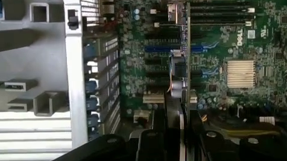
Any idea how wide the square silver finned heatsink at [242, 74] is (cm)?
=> ~4.6 centimetres.
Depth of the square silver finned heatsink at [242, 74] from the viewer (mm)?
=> ~374 millimetres.
